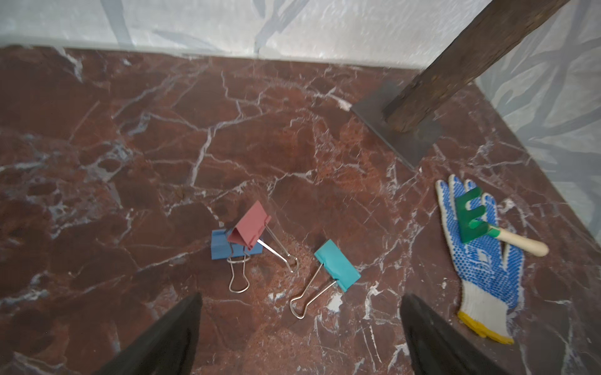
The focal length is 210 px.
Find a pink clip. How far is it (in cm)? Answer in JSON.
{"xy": [249, 228], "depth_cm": 20.8}
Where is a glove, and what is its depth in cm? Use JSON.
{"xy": [489, 271], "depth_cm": 29.5}
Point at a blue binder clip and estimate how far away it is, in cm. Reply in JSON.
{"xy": [345, 275], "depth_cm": 23.3}
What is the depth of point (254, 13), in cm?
34.2
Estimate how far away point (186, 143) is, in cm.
26.1
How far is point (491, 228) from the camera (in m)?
0.286
